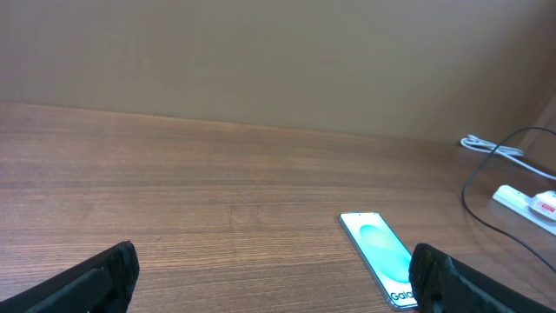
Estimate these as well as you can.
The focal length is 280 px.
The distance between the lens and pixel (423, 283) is 3.5 in.
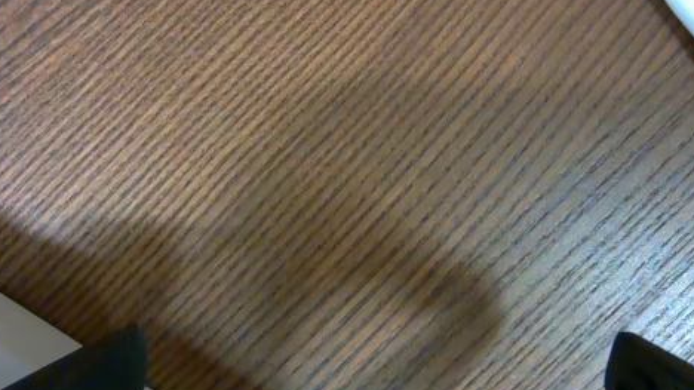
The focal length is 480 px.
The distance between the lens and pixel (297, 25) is 4.5 in.
